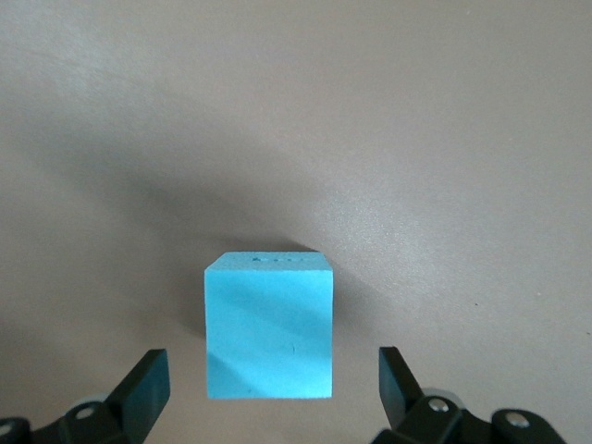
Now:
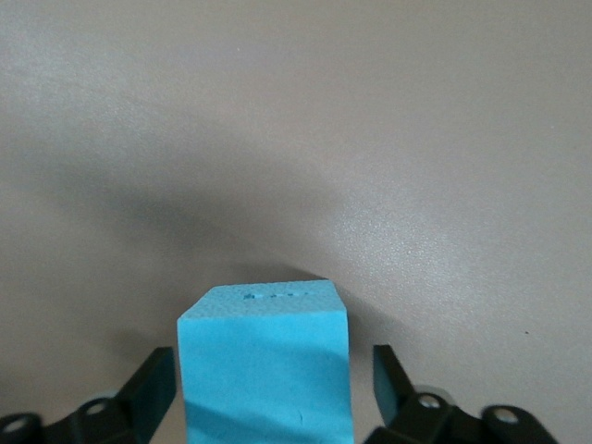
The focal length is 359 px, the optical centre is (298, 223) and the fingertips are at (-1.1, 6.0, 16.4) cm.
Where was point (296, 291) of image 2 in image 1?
[294, 258]
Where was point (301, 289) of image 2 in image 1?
[297, 257]
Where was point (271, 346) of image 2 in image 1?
[275, 296]
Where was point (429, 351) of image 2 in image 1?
[398, 314]
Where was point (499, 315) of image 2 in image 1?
[456, 289]
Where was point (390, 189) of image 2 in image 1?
[375, 181]
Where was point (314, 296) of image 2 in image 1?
[309, 261]
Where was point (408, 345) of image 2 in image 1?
[381, 309]
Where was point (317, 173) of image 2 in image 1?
[316, 164]
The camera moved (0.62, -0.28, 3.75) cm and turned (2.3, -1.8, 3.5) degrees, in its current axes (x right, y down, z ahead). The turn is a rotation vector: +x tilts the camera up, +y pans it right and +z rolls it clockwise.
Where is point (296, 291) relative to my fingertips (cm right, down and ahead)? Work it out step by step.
Match in image 1: (294, 258)
Lens distortion: small
With the camera's turn undone = (294, 258) rotated by (-2.3, 1.8, -3.5) degrees = (308, 272)
Disparity in y = 272 - 291 = -19 px
Pixels from centre = 272 - 223 = 49 px
Depth = (focal length · move down - pixels from centre · move ahead) / disparity = (359 · (-0.28) - 49 · 3.75) / (-19) = (-100.52 - 183.75) / (-19) = -284.27 / (-19) = 15.0 cm
Right of the camera = (x - centre x) · depth / focal length = (296 - 298) · 15.0 / 359 = -0.1 cm
Down from the camera = (y - centre y) · depth / focal length = (291 - 223) · 15.0 / 359 = 2.8 cm
From the fingertips = (right, down, depth) - fingertips = (-0.1, 2.8, 15.0) - (-1.1, 6.0, 16.4) = (1.0, -3.2, -1.4) cm
Would closing now pinch that exact spot? no
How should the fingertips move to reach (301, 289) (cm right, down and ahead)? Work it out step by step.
Match in image 1: (297, 257)
Lens distortion: small
With the camera's turn undone = (297, 257) rotated by (-2.3, 1.8, -3.5) degrees = (311, 271)
Disparity in y = 271 - 289 = -18 px
Pixels from centre = 271 - 223 = 48 px
Depth = (focal length · move down - pixels from centre · move ahead) / disparity = (359 · (-0.28) - 48 · 3.75) / (-18) = (-100.52 - 180) / (-18) = -280.52 / (-18) = 15.6 cm
Right of the camera = (x - centre x) · depth / focal length = (301 - 298) · 15.6 / 359 = 0.1 cm
Down from the camera = (y - centre y) · depth / focal length = (289 - 223) · 15.6 / 359 = 2.9 cm
From the fingertips = (right, down, depth) - fingertips = (0.1, 2.9, 15.6) - (-1.1, 6.0, 16.4) = (1.2, -3.1, -0.8) cm
Would closing now pinch that exact spot? no
